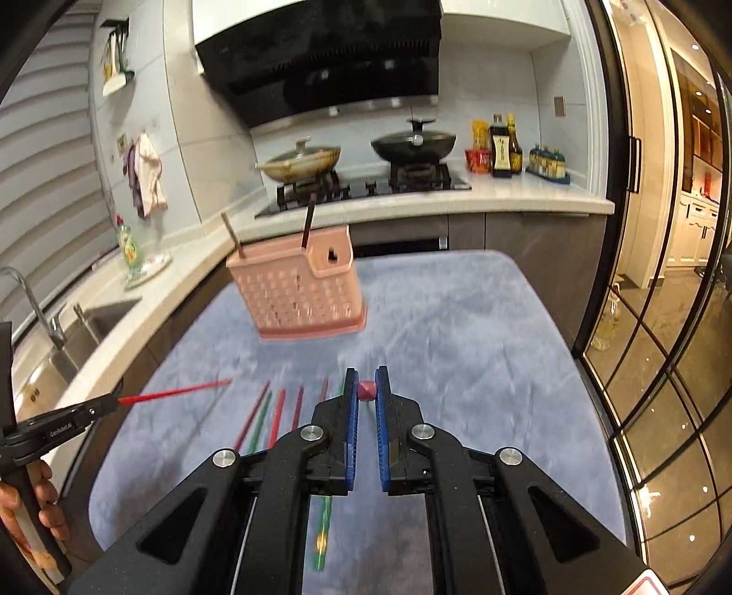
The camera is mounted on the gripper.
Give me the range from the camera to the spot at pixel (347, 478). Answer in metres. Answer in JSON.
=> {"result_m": 0.063}
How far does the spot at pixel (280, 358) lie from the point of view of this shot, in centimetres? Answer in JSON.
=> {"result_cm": 41.0}
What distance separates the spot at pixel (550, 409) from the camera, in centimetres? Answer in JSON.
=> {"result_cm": 25.5}
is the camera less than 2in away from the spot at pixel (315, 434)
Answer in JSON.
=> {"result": false}
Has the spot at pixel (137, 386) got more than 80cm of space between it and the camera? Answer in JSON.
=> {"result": false}
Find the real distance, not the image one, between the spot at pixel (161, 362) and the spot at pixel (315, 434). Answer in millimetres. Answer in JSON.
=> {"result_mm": 641}
